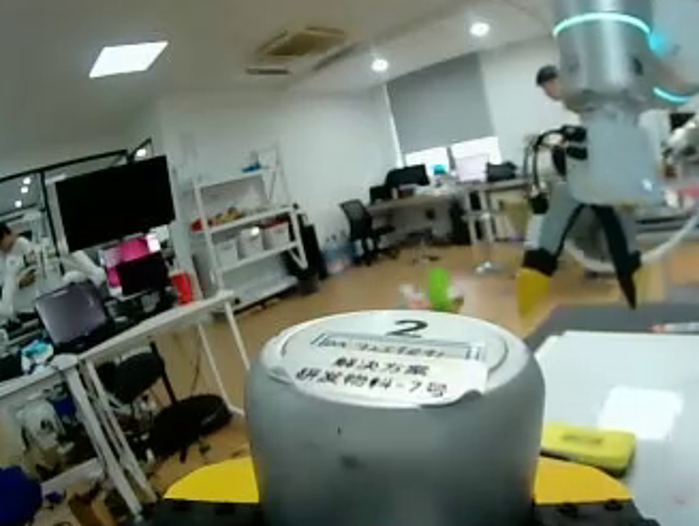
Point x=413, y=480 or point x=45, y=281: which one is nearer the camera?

point x=413, y=480

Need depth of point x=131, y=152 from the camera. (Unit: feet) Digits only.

16.7

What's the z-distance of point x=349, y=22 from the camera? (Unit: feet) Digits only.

12.5

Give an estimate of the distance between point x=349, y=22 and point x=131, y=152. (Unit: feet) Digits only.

10.2

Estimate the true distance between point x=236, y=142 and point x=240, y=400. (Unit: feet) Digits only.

10.8

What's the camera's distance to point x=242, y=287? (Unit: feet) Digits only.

16.3

